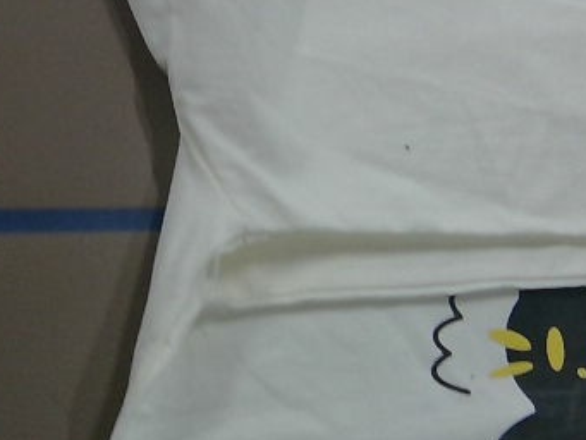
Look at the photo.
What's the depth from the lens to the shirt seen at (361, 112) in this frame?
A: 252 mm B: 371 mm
B: 371 mm
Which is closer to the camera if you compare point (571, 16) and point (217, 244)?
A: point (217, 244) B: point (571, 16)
A: point (217, 244)
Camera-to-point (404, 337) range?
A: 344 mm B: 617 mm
A: 344 mm
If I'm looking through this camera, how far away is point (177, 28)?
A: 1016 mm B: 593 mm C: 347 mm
C: 347 mm
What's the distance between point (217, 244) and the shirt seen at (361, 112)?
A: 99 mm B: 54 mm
A: 99 mm
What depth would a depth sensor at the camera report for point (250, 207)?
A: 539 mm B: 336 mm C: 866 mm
B: 336 mm
